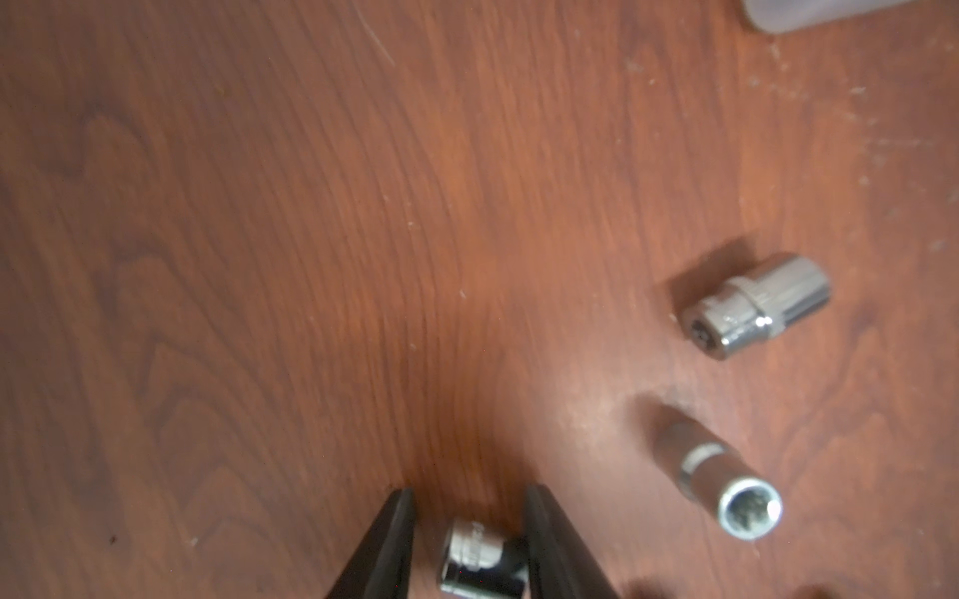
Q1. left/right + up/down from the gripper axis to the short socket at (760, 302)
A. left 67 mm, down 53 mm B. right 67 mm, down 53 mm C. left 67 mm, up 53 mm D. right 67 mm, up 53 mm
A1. D.

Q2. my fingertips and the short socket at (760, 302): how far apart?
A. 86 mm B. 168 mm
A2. A.

